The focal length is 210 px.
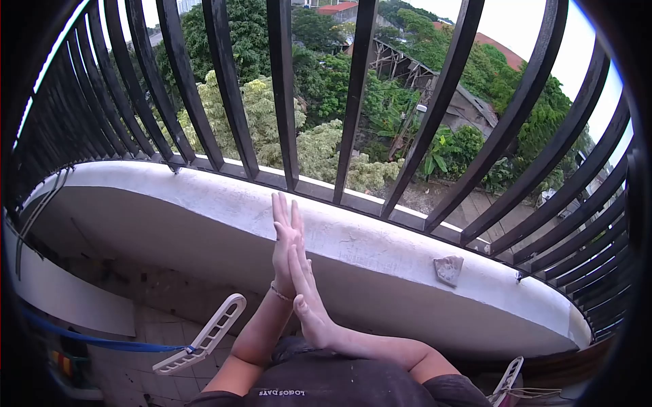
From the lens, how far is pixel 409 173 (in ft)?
1.061

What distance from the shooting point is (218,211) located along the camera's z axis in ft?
1.730

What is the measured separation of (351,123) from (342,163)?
8.9 centimetres

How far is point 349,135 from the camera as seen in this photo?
30.8 centimetres

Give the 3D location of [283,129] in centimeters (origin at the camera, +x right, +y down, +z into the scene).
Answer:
(-6.9, -12.6, 33.9)

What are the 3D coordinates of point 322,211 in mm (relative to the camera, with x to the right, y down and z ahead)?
(-3, 21, 551)

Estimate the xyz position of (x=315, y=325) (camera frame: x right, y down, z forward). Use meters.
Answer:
(-0.011, 0.169, 0.252)

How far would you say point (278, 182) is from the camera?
1.656ft

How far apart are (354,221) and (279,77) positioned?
389 mm

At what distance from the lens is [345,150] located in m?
0.336

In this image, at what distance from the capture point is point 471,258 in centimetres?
48.6

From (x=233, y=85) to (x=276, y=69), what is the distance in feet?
0.363

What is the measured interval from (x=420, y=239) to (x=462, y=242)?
120 millimetres

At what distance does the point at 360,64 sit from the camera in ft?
0.677

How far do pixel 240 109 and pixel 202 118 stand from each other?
0.119 m

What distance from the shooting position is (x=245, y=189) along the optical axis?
0.578 m

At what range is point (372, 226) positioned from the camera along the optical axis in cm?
53.2
